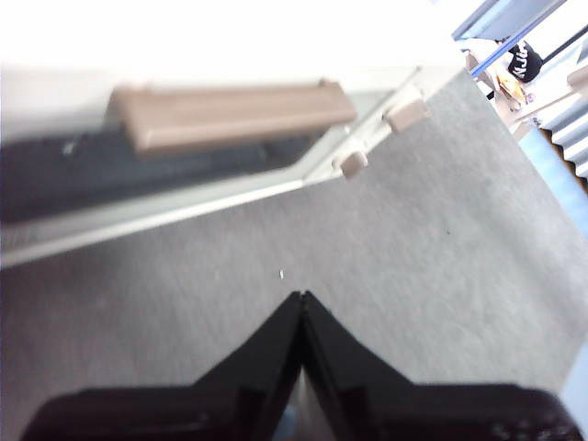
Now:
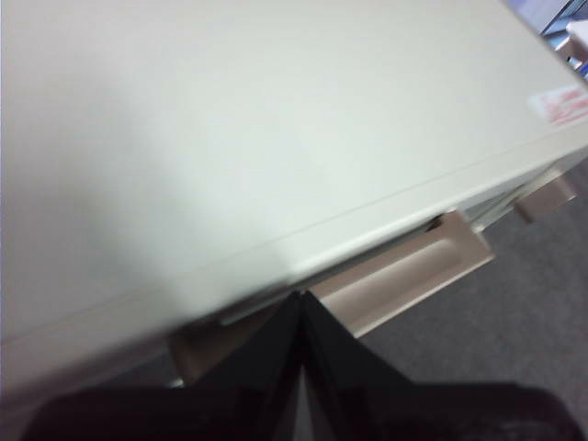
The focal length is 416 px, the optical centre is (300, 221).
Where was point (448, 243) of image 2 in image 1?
[327, 97]
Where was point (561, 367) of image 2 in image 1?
[417, 279]
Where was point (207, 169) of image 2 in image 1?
out of view
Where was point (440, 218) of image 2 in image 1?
[325, 83]
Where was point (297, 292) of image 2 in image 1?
on the gripper
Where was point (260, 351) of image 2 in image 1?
on the gripper
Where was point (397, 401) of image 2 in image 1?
on the gripper
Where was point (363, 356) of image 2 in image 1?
on the gripper
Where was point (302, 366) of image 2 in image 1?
on the gripper
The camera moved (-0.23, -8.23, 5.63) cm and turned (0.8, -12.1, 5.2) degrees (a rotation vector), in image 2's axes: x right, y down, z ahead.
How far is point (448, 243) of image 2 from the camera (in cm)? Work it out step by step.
Same point in image 1: (327, 97)
Lens distortion: small
Without the rotation = (327, 97) rotated by (-0.8, 12.1, -5.2) degrees = (406, 93)
Disparity in y = 93 − 243 = -150 px
Pixels from centre = 93 − 221 = -128 px
Depth = (focal length × move down − pixels from centre × move ahead) ÷ disparity = (416 × (-8.23) − (-128) × 5.63) ÷ (-150) = (-3423.68 − (-720.64)) ÷ (-150) = -2703.04 ÷ (-150) = 18.0 cm
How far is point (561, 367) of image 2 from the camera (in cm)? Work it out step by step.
Same point in image 1: (417, 279)
Lens distortion: small
Without the rotation = (417, 279) rotated by (-0.8, 12.1, -5.2) degrees = (525, 274)
Disparity in y = 274 − 367 = -93 px
Pixels from centre = 274 − 221 = 53 px
Depth = (focal length × move down − pixels from centre × move ahead) ÷ disparity = (416 × (-8.23) − 53 × 5.63) ÷ (-93) = (-3423.68 − 298.39) ÷ (-93) = -3722.07 ÷ (-93) = 40.0 cm
